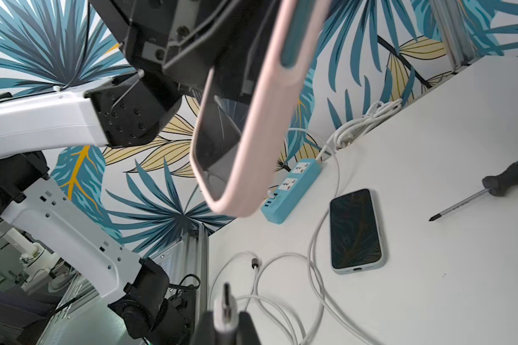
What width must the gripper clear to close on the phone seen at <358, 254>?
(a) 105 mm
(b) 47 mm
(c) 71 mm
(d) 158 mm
c
